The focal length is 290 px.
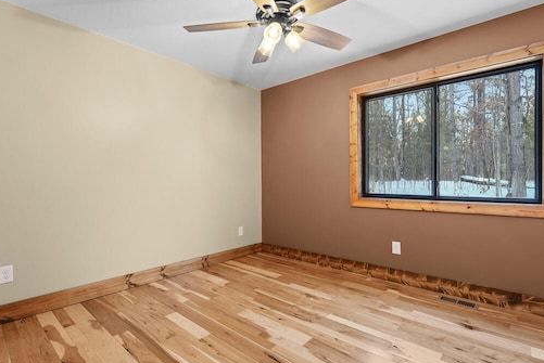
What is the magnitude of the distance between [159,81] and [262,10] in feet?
5.24

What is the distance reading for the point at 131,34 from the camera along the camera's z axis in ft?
8.34

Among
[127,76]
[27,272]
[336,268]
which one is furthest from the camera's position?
[336,268]

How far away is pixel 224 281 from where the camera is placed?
2.93 meters

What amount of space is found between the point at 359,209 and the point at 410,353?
163cm

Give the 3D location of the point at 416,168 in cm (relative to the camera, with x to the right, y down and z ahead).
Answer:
(144, -13, 301)

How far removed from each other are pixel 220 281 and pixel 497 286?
2.38 metres

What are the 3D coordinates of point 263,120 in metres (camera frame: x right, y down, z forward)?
(-0.13, -0.86, 4.14)

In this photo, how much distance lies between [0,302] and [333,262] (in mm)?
2958

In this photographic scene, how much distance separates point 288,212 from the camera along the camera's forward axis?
3843 mm

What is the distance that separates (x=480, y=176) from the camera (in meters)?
2.65

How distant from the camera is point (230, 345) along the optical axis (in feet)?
5.93

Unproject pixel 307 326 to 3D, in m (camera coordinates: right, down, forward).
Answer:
(0.24, 1.01, 2.04)

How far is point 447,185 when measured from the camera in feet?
9.21

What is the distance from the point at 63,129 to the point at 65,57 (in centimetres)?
59

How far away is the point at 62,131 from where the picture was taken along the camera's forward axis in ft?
7.63

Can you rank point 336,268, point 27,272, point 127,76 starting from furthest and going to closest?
point 336,268 → point 127,76 → point 27,272

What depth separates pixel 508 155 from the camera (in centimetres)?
252

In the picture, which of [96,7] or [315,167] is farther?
[315,167]

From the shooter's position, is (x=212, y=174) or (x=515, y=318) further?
(x=212, y=174)

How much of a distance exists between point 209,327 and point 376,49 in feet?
9.52

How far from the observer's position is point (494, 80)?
259 cm

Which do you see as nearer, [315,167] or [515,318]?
[515,318]
